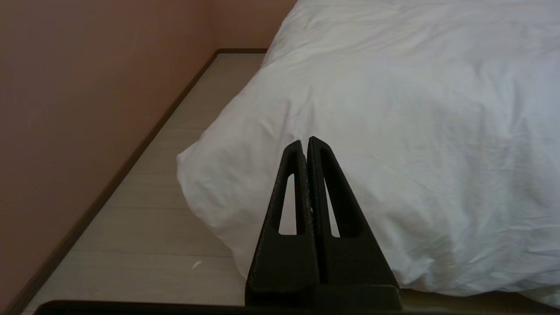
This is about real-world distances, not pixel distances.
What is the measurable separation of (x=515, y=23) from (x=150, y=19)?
4.914ft

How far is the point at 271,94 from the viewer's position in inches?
20.75

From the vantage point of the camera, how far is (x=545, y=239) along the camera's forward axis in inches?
17.58

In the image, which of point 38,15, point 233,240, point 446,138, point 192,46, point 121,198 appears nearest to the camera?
point 446,138

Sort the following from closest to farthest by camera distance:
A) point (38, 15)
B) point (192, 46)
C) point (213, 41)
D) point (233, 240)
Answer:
point (233, 240) < point (38, 15) < point (192, 46) < point (213, 41)

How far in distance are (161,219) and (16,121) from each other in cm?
49.8

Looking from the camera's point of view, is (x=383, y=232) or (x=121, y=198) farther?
(x=121, y=198)

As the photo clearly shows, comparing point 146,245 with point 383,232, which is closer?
point 383,232

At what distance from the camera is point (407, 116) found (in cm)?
47.0

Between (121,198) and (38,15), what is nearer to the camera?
(38,15)

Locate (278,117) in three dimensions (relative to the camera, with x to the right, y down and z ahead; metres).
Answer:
(-0.006, -0.079, 0.505)

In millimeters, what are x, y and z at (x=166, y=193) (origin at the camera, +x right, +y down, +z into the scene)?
(-460, 126, 1129)

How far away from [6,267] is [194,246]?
0.477 metres

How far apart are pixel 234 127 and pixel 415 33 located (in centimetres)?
52.3

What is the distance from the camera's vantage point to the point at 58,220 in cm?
89.3

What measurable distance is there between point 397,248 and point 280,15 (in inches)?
96.04

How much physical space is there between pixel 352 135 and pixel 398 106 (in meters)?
0.092

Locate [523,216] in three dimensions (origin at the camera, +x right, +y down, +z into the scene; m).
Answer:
(0.391, 0.089, 0.455)

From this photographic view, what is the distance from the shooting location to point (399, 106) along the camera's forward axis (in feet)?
1.558

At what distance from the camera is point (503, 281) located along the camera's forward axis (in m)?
0.489

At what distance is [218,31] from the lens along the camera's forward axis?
2.547 m

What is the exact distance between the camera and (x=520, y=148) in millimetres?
443

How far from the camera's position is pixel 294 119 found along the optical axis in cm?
49.0
